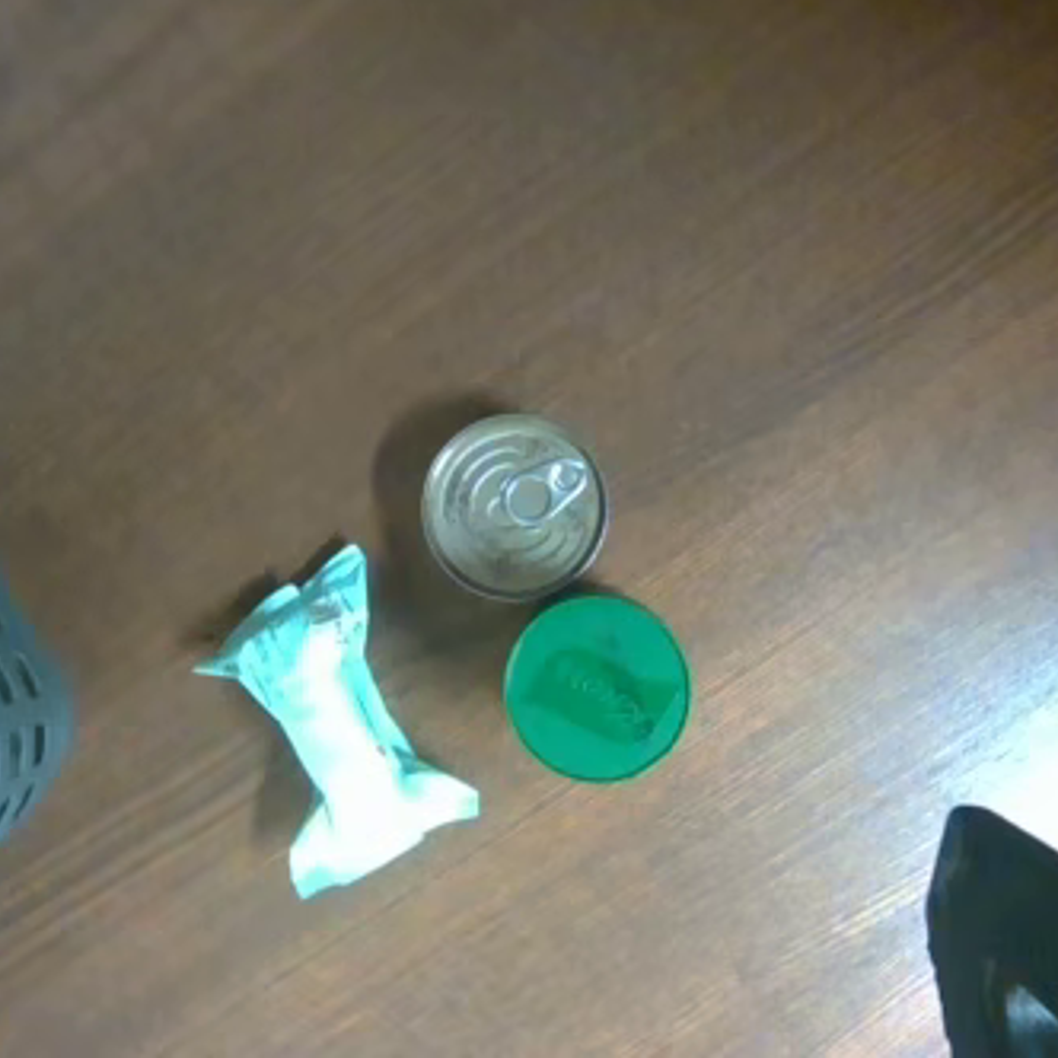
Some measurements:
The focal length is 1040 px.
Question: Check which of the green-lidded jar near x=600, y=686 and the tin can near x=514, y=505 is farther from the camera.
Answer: tin can

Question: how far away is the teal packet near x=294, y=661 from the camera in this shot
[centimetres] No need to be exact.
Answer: 42

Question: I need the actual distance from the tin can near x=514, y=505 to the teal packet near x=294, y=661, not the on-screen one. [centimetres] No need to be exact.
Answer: 11

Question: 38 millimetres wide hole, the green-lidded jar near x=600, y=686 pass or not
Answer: no

